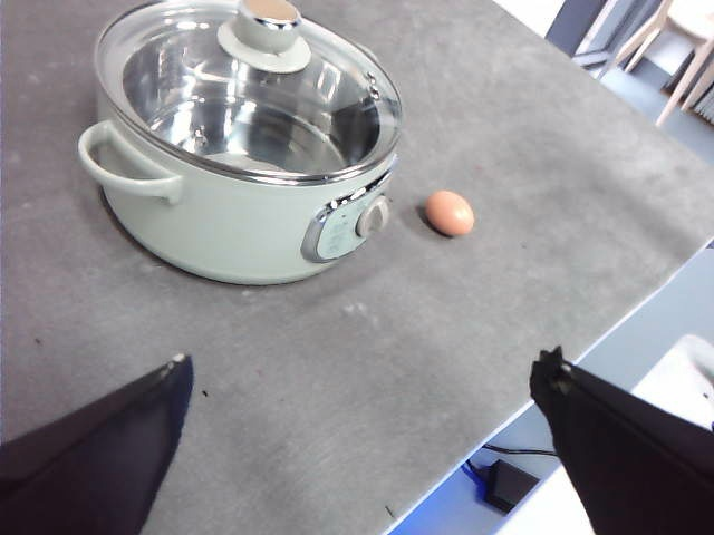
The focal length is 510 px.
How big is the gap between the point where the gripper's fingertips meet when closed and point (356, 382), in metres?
0.294

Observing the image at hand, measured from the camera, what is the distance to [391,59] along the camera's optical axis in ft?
2.551

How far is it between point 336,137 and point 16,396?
13.53 inches

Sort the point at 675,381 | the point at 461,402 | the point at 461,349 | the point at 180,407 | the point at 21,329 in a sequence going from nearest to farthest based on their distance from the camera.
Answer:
the point at 180,407 < the point at 21,329 < the point at 461,402 < the point at 461,349 < the point at 675,381

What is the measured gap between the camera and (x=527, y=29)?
3.349 feet

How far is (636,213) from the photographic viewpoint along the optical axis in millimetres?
707

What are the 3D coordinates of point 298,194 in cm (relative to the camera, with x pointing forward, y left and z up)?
(35.6, 4.7, 5.2)

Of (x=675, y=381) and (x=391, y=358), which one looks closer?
(x=391, y=358)

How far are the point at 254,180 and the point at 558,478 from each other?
0.337m

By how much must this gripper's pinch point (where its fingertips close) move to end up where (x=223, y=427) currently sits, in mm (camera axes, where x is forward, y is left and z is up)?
(233, 102, -88)

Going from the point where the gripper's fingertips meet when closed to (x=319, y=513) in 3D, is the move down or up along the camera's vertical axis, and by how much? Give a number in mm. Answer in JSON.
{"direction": "down", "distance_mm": 142}

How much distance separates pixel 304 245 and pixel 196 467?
175 millimetres

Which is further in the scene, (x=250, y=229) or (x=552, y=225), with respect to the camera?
(x=552, y=225)

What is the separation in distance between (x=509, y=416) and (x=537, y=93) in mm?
611

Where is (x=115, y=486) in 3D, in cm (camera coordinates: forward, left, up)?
(9.7, 4.7, -4.2)

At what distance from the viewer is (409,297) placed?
49.4 centimetres

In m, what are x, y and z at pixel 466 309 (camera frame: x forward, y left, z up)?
(0.506, -0.102, -0.041)

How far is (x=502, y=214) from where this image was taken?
0.620m

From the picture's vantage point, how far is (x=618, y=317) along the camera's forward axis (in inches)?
22.19

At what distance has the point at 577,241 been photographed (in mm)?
629

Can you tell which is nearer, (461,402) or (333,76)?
(461,402)

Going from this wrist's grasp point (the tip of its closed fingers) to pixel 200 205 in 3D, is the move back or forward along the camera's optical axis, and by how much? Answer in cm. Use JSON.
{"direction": "forward", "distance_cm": 22.1}

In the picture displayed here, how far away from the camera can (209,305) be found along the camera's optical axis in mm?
424

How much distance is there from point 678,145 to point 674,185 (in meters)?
0.146

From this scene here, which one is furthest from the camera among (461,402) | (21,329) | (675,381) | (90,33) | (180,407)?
(90,33)

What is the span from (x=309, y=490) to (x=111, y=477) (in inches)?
11.25

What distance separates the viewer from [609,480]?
10.1cm
